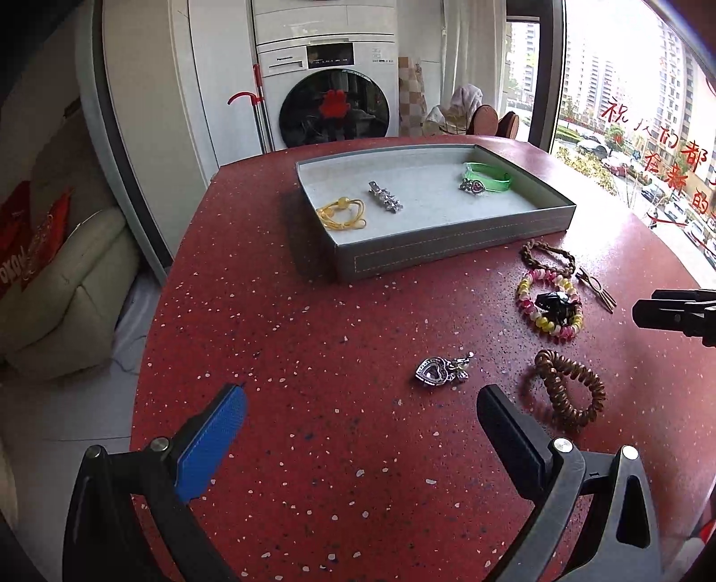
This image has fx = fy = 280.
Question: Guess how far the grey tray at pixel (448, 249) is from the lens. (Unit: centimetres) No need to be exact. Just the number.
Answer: 22

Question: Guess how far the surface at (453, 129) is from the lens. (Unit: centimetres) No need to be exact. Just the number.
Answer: 90

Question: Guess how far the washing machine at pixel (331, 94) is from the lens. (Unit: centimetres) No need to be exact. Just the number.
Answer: 91

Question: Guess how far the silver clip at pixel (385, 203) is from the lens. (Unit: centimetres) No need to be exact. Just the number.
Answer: 28

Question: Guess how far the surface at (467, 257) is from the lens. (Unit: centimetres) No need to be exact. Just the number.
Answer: 23

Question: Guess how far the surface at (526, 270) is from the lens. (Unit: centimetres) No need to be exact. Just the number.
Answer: 22

